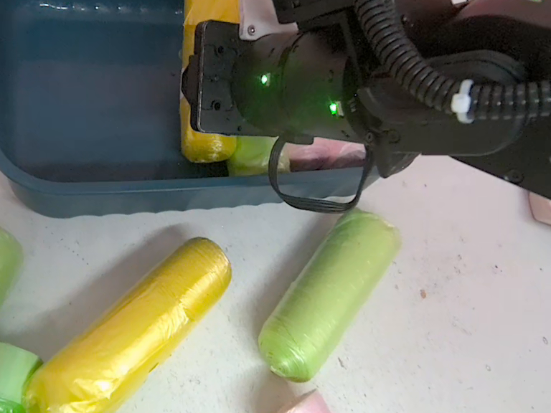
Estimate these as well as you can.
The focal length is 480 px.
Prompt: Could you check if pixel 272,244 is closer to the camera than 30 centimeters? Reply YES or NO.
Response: NO

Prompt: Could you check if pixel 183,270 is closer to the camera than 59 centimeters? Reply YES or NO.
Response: YES

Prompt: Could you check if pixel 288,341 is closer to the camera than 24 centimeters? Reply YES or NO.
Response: NO

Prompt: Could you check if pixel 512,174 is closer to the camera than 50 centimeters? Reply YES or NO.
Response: YES

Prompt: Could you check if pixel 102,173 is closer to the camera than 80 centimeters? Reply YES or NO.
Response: YES

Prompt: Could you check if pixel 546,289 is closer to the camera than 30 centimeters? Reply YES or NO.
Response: NO

